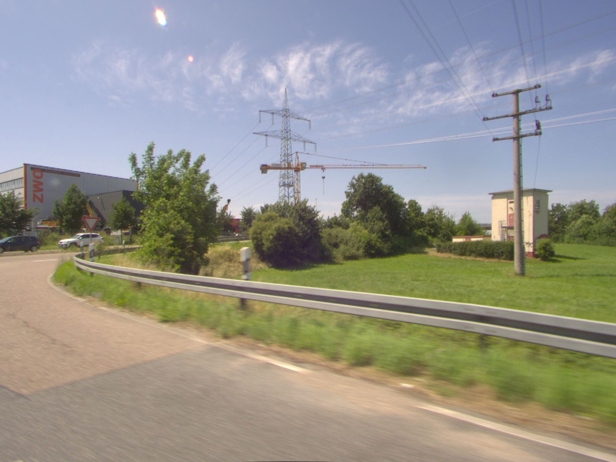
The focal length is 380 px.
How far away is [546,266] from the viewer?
47572 mm

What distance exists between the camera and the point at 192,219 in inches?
1074

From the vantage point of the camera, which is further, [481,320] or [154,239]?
[154,239]

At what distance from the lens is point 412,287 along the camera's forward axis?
25438mm

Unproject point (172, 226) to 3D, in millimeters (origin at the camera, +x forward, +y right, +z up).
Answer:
(21400, -7835, 224)

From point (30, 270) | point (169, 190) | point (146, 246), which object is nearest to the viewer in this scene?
point (30, 270)

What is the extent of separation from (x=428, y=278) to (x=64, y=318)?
2990 cm

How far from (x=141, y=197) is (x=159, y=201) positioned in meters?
1.77

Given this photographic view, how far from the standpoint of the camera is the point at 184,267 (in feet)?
77.7

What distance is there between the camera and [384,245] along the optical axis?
212ft

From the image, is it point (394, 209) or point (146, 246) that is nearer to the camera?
point (146, 246)

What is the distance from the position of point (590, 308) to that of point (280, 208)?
34.5 metres

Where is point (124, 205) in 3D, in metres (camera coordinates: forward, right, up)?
(57.77, -28.67, 3.79)

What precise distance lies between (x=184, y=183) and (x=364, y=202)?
50.2 m

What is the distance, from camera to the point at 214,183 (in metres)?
26.1

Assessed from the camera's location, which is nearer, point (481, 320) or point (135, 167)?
point (481, 320)

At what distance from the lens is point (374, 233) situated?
219 ft

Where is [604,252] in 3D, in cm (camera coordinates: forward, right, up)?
(7933, 5951, -424)

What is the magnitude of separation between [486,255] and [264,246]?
39011 millimetres

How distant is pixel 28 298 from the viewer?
9396 millimetres

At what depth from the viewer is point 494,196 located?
6525 cm

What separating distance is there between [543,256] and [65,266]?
61.6 meters

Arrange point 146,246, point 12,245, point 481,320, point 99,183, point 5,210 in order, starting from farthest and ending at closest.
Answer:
1. point 99,183
2. point 5,210
3. point 12,245
4. point 146,246
5. point 481,320
